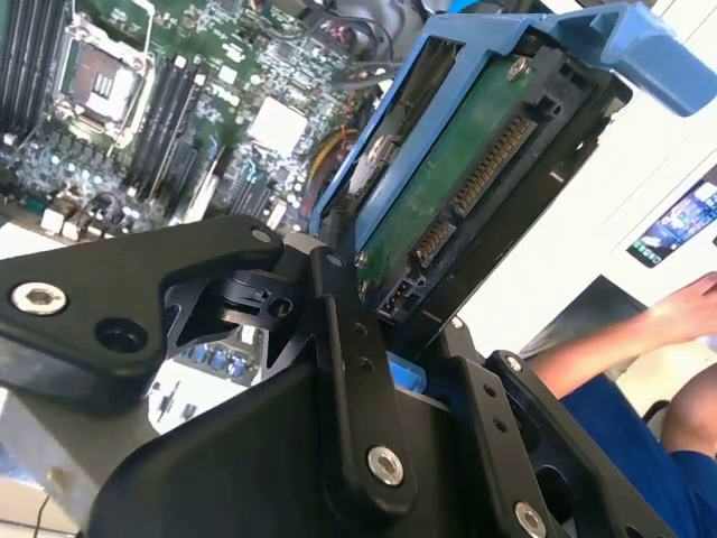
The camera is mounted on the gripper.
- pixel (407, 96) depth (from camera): 17cm
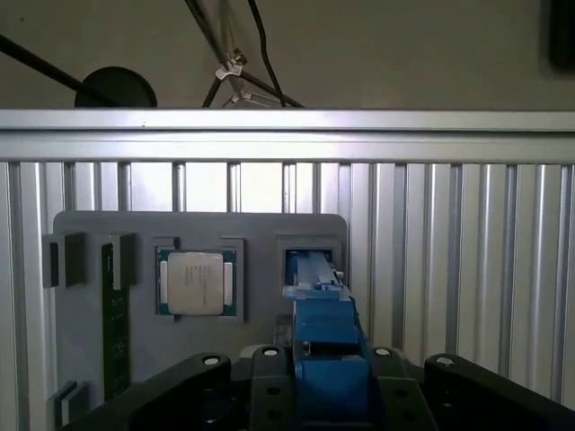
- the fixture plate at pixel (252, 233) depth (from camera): 26cm
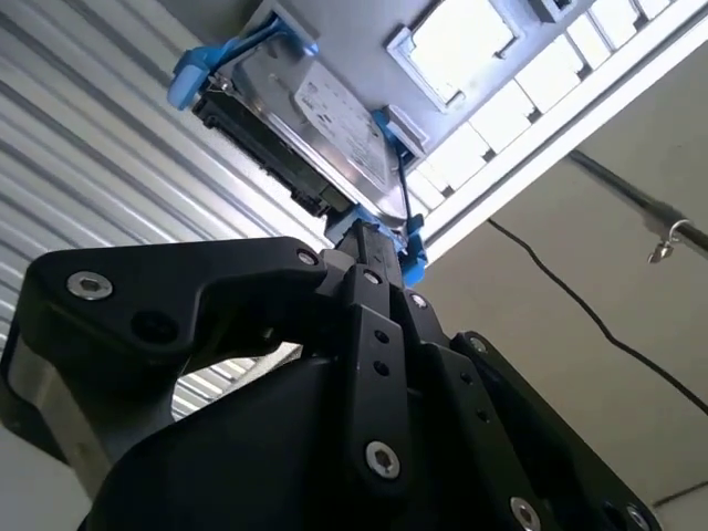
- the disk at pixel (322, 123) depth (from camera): 19cm
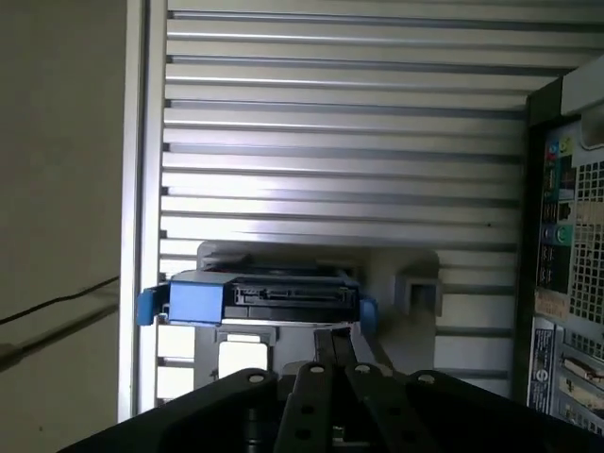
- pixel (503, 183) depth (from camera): 35cm
